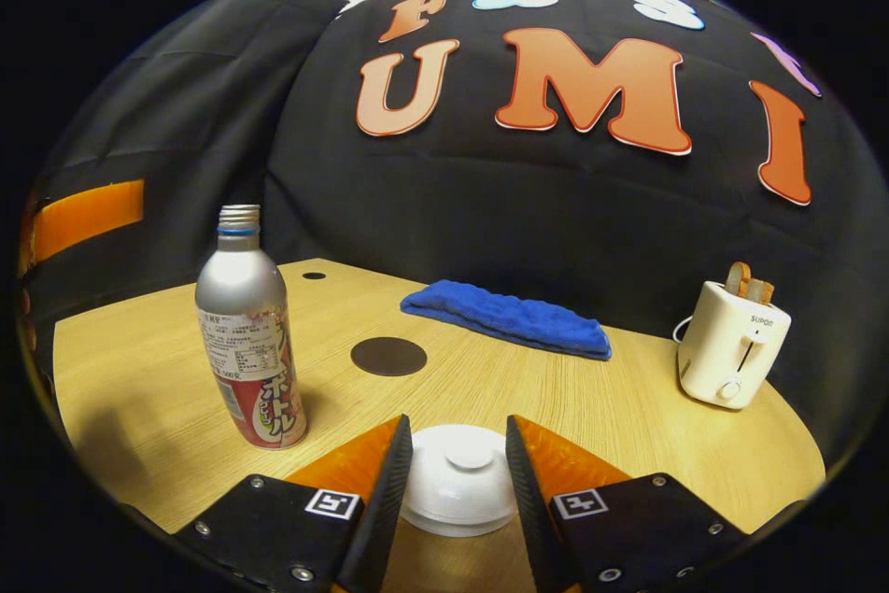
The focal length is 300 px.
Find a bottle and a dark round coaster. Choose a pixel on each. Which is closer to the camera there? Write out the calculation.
Bottle: pixel (240, 282), depth ≈ 13.5 cm
Dark round coaster: pixel (393, 357), depth ≈ 36.6 cm
Compare the depths: 13.5 < 36.6
Closer: bottle
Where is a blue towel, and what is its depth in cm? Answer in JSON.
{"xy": [539, 324], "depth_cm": 47.6}
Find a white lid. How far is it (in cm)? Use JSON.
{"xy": [459, 501], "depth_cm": 10.7}
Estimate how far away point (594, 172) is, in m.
0.452
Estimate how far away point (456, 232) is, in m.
0.618
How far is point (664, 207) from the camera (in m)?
0.409
